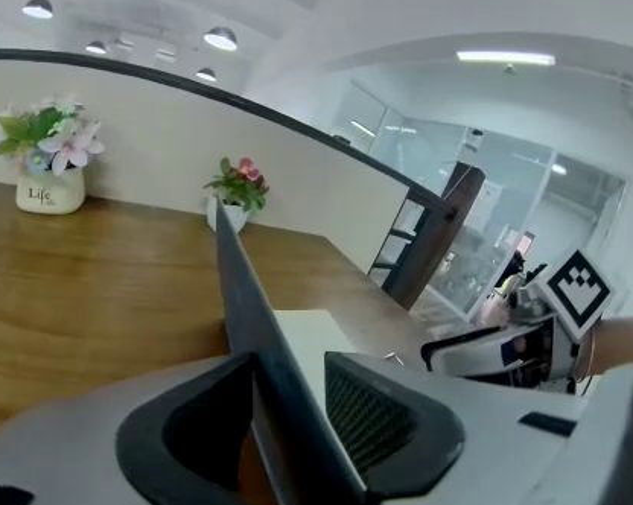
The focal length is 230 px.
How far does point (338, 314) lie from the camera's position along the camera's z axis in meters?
0.357

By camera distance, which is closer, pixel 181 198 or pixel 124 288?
pixel 124 288

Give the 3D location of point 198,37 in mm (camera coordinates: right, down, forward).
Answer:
(-2221, -4291, 3110)

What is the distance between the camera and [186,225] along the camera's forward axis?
0.406m

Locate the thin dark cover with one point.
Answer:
(253, 330)

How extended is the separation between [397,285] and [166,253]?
1234 millimetres

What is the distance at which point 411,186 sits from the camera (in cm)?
81.8

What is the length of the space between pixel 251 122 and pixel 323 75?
10.651 feet

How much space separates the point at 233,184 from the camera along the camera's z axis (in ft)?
1.362

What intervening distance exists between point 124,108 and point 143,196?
18.5 cm

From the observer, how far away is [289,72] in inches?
115.61

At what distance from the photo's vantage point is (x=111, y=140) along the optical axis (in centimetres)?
31.4

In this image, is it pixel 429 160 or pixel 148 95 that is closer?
pixel 148 95

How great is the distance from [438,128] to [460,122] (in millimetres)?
394

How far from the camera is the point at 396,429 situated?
2.73 inches

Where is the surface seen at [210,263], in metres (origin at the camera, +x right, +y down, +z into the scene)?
(-0.163, 0.019, 0.333)

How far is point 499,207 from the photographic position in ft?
8.309

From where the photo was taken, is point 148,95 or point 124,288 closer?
point 124,288
